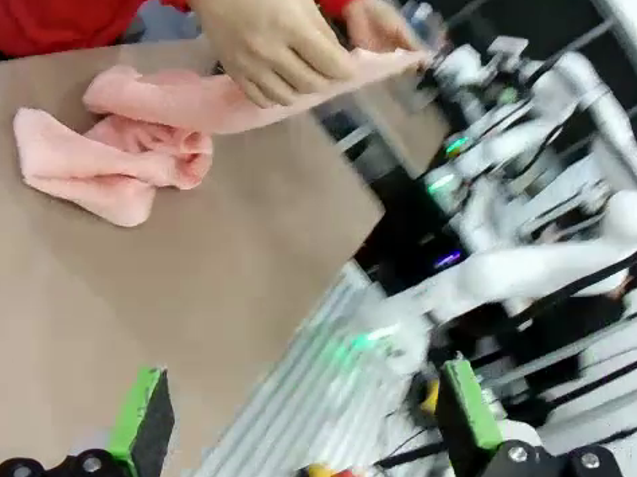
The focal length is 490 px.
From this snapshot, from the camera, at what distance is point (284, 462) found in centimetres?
81.0

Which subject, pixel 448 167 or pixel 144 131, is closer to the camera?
pixel 144 131

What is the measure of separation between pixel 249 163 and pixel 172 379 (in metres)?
0.475

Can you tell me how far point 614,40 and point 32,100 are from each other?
4403 millimetres

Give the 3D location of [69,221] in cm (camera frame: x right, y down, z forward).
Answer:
(-31.3, -2.2, 55.8)

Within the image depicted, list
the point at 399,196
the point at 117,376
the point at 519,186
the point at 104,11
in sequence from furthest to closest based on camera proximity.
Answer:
the point at 519,186, the point at 399,196, the point at 104,11, the point at 117,376

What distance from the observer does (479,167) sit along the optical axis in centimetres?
208.9

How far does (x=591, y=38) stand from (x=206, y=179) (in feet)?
13.458

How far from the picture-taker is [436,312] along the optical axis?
42.56 inches

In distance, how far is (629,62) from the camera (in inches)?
136.68

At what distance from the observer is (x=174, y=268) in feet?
2.158

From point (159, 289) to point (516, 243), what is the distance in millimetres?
2474

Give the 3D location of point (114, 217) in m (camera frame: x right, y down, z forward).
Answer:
(-0.271, -0.029, 0.611)

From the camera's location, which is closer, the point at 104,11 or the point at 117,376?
the point at 117,376

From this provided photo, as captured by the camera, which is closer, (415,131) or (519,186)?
(415,131)

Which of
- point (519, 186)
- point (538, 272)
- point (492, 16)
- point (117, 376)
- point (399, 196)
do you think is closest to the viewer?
point (117, 376)

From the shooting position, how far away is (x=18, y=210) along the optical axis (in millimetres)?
505

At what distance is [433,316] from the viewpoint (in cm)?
108.8

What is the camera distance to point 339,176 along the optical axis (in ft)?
3.871

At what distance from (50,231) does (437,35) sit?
411.0 cm

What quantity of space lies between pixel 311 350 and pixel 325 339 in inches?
2.44

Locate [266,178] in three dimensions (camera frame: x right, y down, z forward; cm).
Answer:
(-10.0, -11.7, 93.7)

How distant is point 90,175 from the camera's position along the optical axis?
0.576 meters
